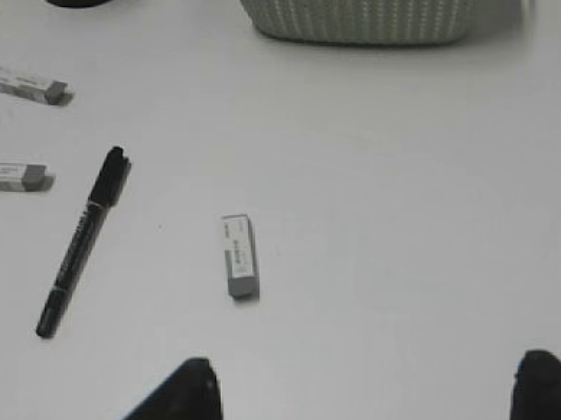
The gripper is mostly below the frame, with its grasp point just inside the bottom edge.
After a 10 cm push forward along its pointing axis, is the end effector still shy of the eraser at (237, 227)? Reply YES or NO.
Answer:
YES.
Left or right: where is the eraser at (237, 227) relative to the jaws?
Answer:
left
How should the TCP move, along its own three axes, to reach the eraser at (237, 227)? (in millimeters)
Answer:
left by 74; down by 81; forward by 297
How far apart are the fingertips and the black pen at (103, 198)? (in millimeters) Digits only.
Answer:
366
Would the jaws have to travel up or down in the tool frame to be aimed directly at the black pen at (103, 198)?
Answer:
down
